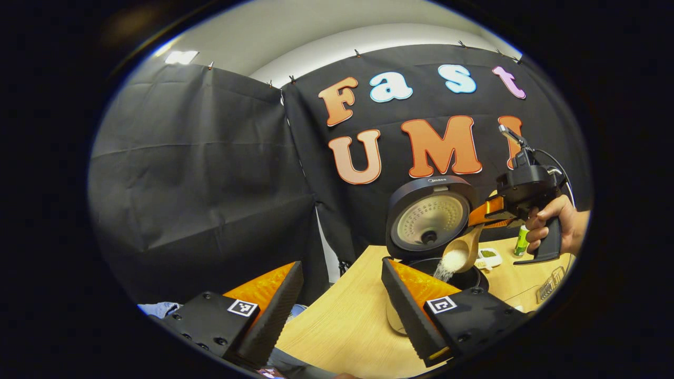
Which one is deeper in the image, the spot at 445,177 or the open black rice cooker at pixel 429,219?
[1] the open black rice cooker at pixel 429,219 [2] the spot at 445,177

1

need distance the open black rice cooker at pixel 429,219 to the spot at 260,108
[1] 260.2 centimeters [2] 108.7 centimeters [3] 168.2 centimeters

2

Give me the range from the camera to the spot at 260,108.
[1] 85.9 centimeters [2] 49.8 centimeters

1

Of the spot at 320,174 and the spot at 219,108, which one is farther from the camera?
[1] the spot at 320,174 [2] the spot at 219,108

1

Give the 3D distance separating the spot at 239,208 and the spot at 320,174.
[1] 27.8 centimeters [2] 40.6 centimeters [3] 59.3 centimeters [4] 86.6 centimeters

3

Find the distance between the spot at 234,79 and the camera.
[1] 63.7 centimeters [2] 38.7 centimeters

1

Depth estimate for the spot at 239,208, please.
[1] 64.6 centimeters [2] 36.0 centimeters

1

distance camera the spot at 403,230
[1] 38.5 centimeters [2] 75.5 centimeters

1

